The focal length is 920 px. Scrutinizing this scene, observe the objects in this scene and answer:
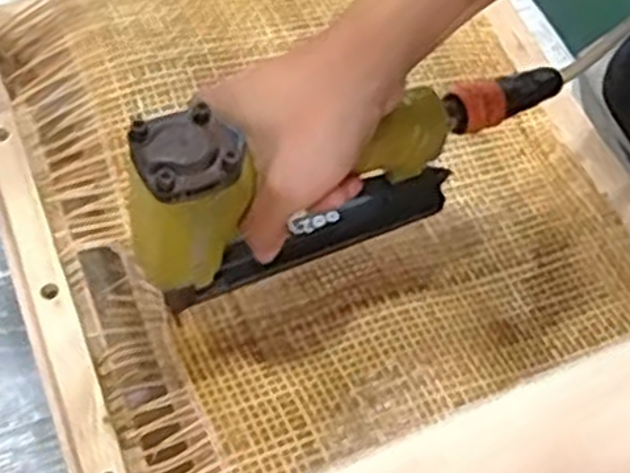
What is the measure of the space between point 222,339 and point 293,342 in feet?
0.13

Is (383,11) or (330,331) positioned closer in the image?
(383,11)

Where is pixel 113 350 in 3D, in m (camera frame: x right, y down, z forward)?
(-0.106, 0.059, 0.488)

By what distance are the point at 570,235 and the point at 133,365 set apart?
28.8 centimetres

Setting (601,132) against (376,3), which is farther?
(601,132)

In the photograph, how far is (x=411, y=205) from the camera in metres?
0.55

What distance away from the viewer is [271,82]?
434 millimetres

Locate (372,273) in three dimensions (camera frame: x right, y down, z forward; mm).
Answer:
(34, 22, 554)

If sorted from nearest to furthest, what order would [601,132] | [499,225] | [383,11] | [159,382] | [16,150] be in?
[383,11], [159,382], [16,150], [499,225], [601,132]

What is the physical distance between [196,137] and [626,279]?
0.31 metres

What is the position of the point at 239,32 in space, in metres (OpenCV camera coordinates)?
(-0.049, -0.133, 0.596)

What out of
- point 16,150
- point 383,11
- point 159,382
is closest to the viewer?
point 383,11

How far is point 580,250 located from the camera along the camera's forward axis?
1.932 feet

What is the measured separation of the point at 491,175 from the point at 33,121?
11.64 inches

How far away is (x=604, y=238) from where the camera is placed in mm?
595

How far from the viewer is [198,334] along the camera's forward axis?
1.678 ft

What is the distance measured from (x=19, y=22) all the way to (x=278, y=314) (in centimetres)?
25.7

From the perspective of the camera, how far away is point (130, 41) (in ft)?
1.85

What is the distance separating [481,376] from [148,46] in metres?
0.28

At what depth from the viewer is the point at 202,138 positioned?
415mm

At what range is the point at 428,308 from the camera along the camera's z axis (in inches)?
21.45

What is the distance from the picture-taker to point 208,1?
1.988 feet
